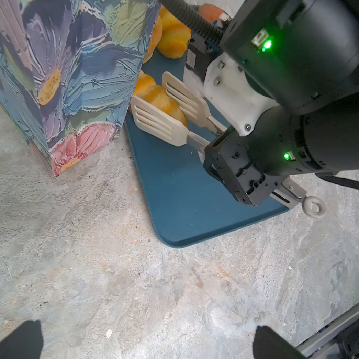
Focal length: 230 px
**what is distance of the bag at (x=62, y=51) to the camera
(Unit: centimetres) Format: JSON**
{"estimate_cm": 14.3}

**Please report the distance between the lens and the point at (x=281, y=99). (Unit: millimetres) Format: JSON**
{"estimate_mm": 144}

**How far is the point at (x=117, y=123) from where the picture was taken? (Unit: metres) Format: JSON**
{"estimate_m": 0.296}

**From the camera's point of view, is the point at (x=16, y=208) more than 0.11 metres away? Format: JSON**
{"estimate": true}

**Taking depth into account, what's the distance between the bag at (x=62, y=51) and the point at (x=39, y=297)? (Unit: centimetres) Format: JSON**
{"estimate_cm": 23.8}

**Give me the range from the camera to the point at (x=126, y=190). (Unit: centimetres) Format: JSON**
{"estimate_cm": 31.7}

